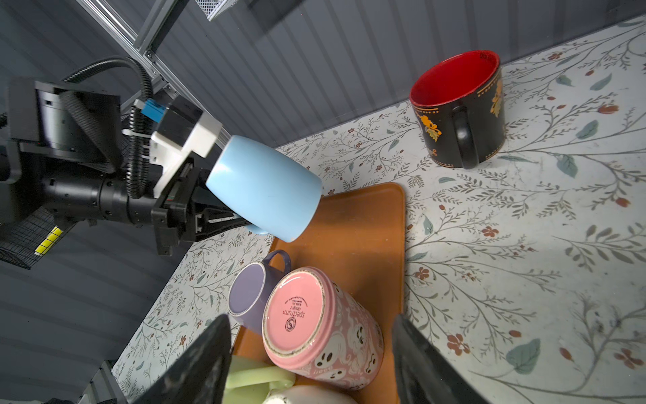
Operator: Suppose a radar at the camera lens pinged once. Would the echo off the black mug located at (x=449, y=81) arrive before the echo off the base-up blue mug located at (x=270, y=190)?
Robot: no
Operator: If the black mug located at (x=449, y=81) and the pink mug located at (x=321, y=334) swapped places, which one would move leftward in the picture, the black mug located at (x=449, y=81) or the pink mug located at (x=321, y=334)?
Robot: the black mug
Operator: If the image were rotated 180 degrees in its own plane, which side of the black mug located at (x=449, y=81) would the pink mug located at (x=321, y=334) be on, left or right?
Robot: right
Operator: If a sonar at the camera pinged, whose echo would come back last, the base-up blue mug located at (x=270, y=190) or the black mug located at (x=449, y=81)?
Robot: the black mug
